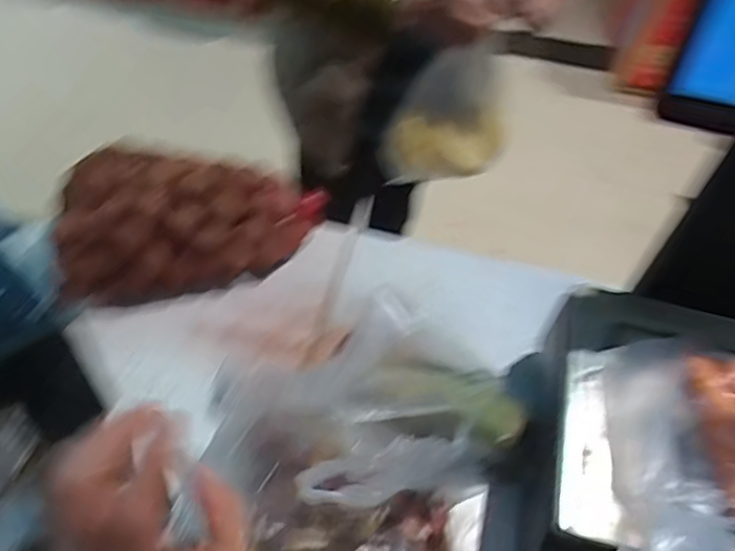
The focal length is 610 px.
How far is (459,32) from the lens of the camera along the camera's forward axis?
85.0 cm

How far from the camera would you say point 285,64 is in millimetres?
1112

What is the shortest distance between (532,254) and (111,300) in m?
1.61

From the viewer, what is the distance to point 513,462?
0.68 m

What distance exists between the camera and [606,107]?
89.30 inches

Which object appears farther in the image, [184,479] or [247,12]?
[247,12]

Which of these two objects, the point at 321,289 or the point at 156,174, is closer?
the point at 156,174

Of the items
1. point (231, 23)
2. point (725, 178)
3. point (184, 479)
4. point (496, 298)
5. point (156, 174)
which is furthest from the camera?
point (231, 23)

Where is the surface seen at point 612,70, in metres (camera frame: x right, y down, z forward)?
(0.939, -0.785, 2.343)

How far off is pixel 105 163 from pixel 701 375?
0.72 m

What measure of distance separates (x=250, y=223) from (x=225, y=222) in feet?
0.13

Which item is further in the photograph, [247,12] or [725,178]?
[247,12]

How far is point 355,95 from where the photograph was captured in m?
1.05

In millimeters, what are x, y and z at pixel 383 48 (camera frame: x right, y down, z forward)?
(25, -361, 967)

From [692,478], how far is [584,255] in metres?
1.60

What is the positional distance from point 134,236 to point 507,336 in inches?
20.16

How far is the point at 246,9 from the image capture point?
2.70m

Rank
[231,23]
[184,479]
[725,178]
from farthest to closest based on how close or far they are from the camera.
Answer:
[231,23] > [725,178] > [184,479]

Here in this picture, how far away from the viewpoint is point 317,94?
1.07 metres

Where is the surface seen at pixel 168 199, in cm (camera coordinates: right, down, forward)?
(-24.6, -9.4, 74.4)

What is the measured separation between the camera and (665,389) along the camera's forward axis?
584 mm

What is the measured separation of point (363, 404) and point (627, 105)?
211.3cm

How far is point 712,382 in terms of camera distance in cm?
57.6
